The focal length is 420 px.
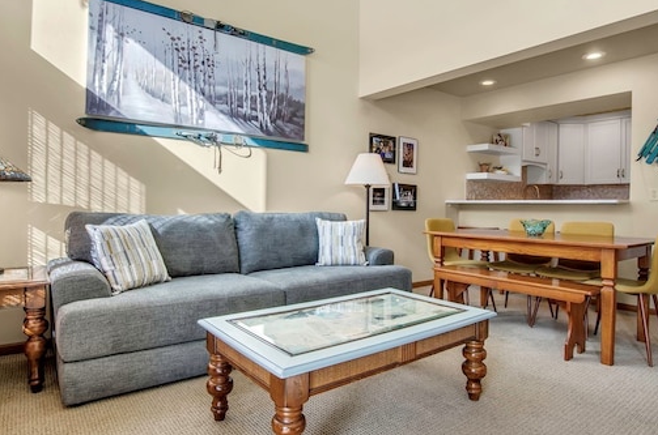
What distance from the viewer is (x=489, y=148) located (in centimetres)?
540

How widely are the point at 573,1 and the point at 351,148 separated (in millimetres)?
2181

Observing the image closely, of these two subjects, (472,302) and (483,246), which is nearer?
(483,246)

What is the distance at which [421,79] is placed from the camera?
3696 millimetres

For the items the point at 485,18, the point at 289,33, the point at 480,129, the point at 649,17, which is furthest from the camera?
the point at 480,129

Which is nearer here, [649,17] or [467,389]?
[467,389]

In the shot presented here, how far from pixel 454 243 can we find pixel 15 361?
3151 mm

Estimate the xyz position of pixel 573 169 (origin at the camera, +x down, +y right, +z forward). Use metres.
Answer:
(-0.67, 3.32, 5.81)

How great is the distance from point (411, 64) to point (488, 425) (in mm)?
2974

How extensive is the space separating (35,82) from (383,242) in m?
3.42

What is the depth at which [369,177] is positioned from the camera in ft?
12.7

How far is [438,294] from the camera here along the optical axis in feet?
11.4

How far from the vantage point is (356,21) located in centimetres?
424

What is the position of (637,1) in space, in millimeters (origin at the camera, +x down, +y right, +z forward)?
(-1260, 1792, 2464)

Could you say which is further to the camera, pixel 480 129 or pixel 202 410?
pixel 480 129

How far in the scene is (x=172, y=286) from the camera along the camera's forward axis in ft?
7.86

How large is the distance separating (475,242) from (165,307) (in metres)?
2.30

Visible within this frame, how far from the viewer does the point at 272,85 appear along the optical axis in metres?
3.63

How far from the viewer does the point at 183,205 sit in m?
3.20

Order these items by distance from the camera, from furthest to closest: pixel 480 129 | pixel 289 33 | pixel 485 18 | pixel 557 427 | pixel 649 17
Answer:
pixel 480 129, pixel 289 33, pixel 485 18, pixel 649 17, pixel 557 427

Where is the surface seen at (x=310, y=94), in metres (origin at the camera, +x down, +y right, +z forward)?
(-1.19, -0.18, 3.94)

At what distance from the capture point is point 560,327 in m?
3.41

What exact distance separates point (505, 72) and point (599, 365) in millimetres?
3080
